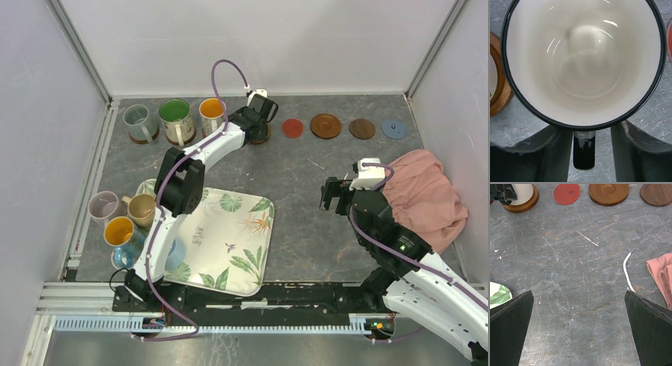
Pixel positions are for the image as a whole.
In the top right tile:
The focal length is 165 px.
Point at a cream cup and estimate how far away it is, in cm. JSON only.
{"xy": [582, 57], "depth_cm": 12.7}
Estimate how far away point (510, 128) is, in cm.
19.5
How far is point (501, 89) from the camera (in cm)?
17.9
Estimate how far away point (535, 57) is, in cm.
10.8
